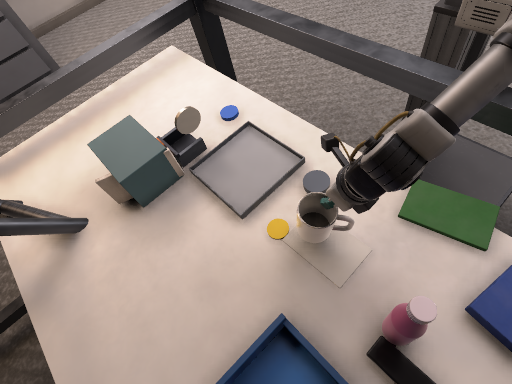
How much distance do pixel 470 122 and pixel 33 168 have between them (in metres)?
2.045

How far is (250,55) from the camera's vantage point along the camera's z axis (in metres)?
2.393

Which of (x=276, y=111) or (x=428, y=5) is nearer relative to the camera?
(x=276, y=111)

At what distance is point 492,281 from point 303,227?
1.199ft

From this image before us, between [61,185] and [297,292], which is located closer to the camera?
[297,292]

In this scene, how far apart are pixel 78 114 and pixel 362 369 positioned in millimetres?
1178

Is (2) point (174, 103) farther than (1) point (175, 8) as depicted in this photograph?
No

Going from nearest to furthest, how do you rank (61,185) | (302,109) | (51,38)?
(61,185), (302,109), (51,38)

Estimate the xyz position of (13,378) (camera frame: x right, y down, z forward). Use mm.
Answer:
(-1098, 844, 1368)

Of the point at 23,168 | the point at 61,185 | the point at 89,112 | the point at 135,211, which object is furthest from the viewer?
the point at 89,112

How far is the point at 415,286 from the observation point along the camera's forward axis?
586 mm

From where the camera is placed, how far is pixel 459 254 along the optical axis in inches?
23.72

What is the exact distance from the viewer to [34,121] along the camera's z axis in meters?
2.453

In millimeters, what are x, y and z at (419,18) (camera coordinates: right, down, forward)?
(1216, -1290, 2248)

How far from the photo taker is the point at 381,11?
2.386m

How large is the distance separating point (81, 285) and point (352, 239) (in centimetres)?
64.1

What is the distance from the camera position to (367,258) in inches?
24.87

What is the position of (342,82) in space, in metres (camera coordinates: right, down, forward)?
(0.580, -0.734, 2.026)

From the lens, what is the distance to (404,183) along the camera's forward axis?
1.251ft

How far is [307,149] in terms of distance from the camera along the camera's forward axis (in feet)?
2.687

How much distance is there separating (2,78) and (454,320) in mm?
3415

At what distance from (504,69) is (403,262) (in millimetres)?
399

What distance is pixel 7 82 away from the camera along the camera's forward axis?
2.586m
